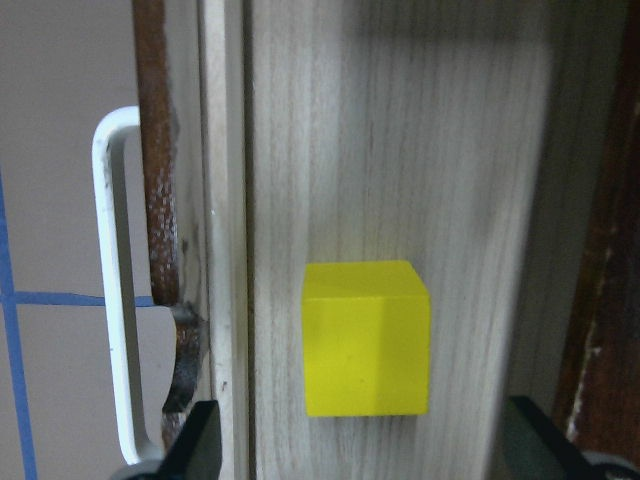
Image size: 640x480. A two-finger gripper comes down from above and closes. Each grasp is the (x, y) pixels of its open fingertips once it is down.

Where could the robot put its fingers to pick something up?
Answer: [[279, 326], [438, 323]]

